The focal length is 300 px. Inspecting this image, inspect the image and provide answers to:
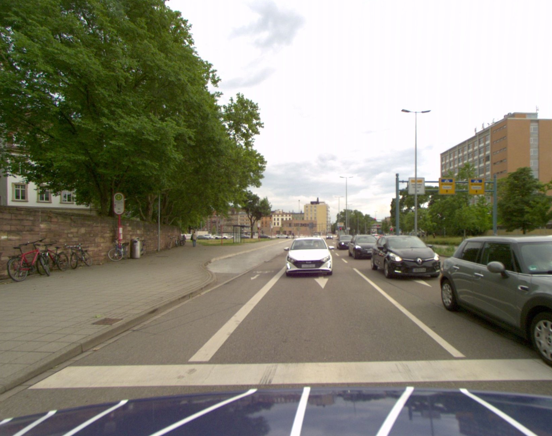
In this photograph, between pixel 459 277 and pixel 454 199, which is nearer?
pixel 459 277

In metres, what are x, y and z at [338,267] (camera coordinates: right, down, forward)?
(3.19, 2.45, 14.72)

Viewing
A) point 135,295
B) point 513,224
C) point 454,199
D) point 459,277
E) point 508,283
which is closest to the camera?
point 508,283

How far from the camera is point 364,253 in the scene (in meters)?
17.5

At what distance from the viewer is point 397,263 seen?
983 cm

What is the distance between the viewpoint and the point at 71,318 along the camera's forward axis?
20.1 ft

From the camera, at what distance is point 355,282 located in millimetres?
9917

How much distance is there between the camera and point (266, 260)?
20492 mm

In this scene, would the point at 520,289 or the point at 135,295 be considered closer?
the point at 520,289

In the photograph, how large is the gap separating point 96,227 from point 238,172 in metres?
9.93

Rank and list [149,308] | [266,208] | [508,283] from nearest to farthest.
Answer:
1. [508,283]
2. [149,308]
3. [266,208]

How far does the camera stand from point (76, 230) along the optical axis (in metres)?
13.8

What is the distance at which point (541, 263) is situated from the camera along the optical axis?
4313 mm

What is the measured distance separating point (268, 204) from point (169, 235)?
42.8 m

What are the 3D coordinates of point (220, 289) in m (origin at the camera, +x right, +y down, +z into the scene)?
(-1.72, 2.30, 9.92)

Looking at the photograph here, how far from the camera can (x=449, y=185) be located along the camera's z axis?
30633mm

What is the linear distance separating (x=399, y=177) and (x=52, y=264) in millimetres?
29343

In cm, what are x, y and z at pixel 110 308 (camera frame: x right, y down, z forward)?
(-348, 196, 685)

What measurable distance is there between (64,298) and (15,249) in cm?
415

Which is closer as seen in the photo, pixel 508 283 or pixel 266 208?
pixel 508 283

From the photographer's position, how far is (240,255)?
80.8ft

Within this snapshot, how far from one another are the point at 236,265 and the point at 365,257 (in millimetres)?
7545

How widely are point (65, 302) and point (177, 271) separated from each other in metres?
6.07
